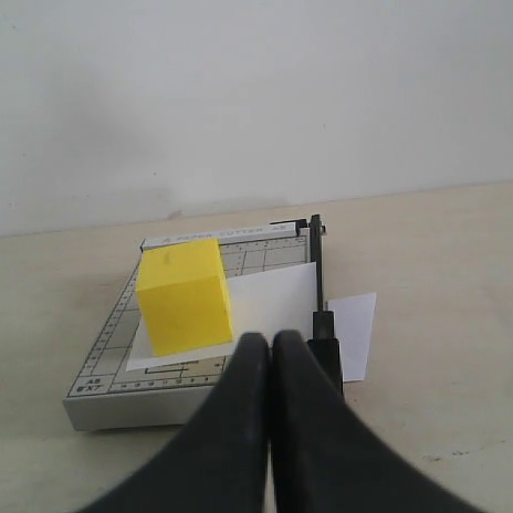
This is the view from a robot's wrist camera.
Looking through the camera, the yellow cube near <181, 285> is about 38 centimetres away.
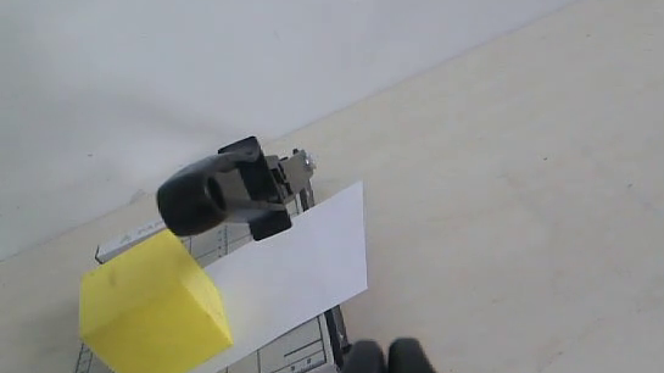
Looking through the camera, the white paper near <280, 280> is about 39 centimetres away.
